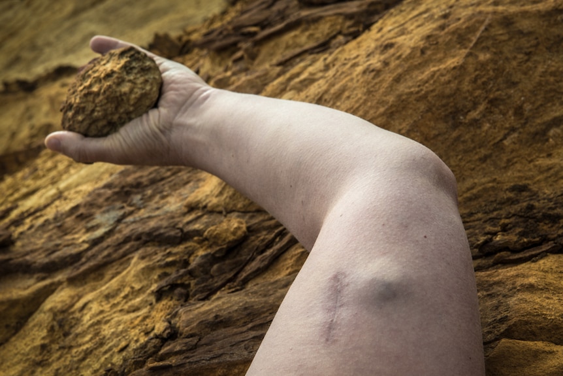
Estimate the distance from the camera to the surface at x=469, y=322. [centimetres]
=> The depth is 41.6 centimeters.
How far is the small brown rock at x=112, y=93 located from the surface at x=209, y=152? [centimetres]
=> Around 11.2 centimeters.
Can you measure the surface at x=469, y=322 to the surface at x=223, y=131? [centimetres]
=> About 23.9 centimeters, straight-line.
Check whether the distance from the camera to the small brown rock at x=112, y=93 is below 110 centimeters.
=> Yes
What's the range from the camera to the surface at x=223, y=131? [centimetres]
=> Depth: 56.2 centimeters.
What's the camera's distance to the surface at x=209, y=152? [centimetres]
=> Looks like 57.9 centimeters.
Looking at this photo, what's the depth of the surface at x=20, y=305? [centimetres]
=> 65.0 centimeters.
